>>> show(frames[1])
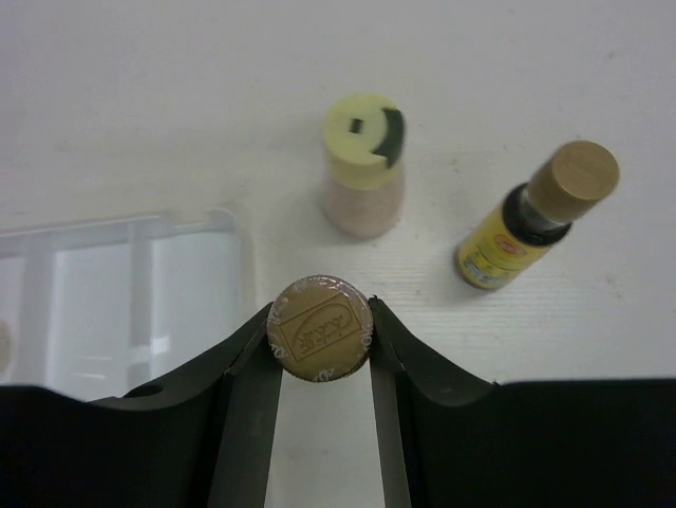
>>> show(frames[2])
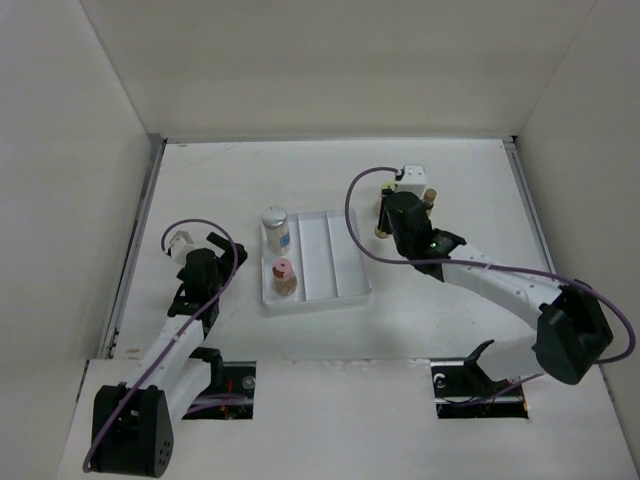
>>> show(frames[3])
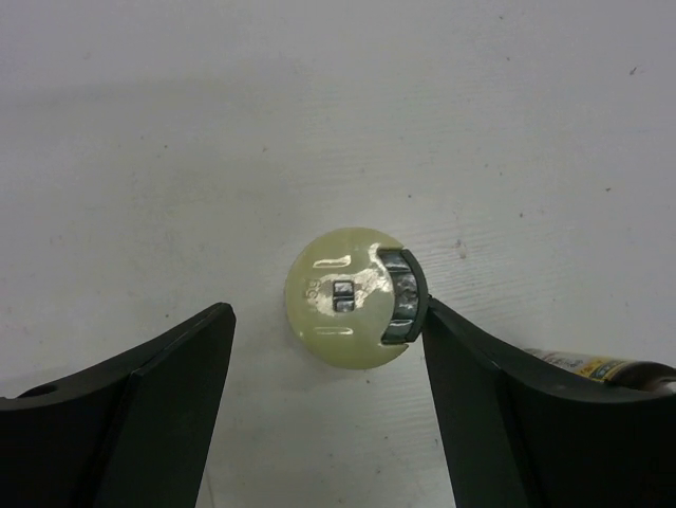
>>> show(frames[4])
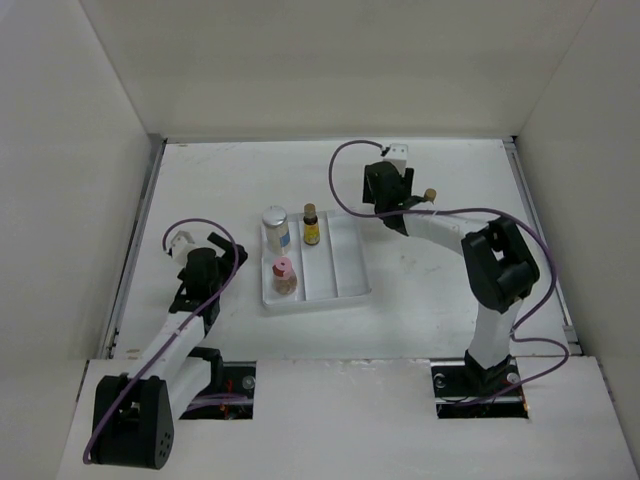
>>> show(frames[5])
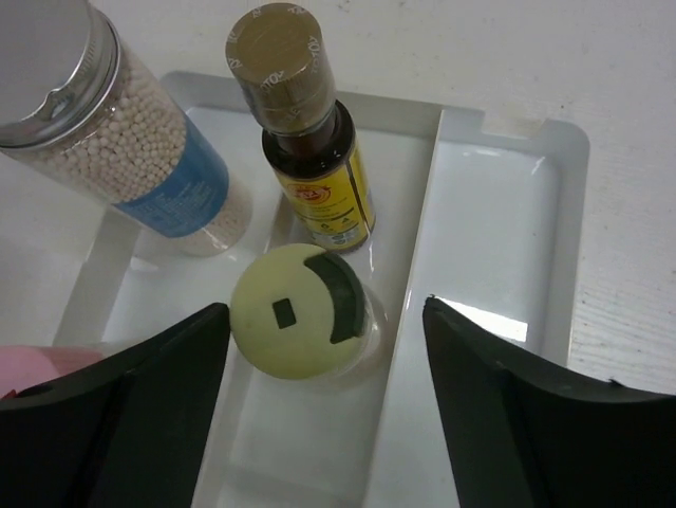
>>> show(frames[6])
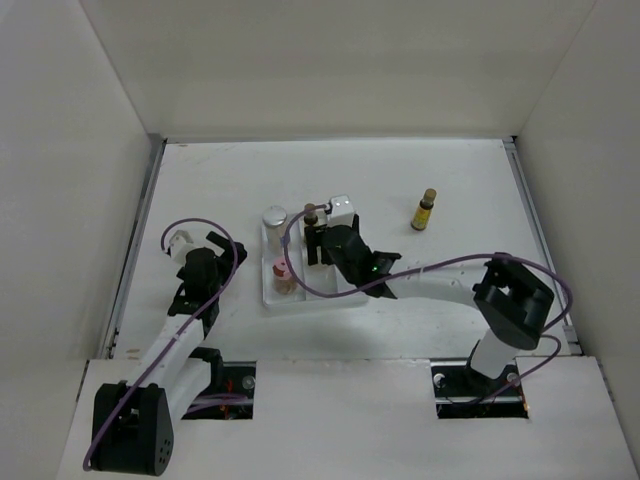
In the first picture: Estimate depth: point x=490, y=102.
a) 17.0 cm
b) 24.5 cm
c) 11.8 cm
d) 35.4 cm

d

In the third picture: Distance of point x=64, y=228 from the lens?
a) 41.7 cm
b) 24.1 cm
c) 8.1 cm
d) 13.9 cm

b

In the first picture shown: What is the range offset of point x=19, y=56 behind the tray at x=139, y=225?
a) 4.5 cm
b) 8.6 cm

b

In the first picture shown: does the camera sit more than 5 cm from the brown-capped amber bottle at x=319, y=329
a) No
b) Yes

b

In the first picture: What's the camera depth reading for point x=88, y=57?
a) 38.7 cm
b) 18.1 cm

a

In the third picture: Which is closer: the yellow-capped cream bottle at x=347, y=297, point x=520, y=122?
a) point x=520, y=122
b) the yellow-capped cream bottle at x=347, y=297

b

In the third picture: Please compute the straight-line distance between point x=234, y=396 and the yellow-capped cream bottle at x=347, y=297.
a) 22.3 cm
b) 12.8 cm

b

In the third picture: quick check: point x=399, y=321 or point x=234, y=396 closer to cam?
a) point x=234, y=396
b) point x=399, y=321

b

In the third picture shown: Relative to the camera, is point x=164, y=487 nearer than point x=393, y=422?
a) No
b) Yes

b

